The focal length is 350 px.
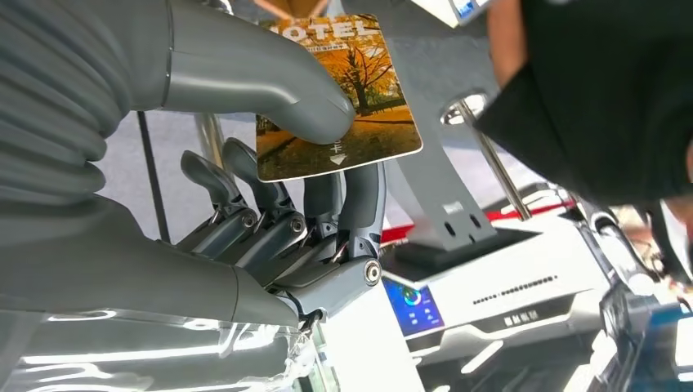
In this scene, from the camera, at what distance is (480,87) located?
243.2 cm

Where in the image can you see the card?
(374, 77)
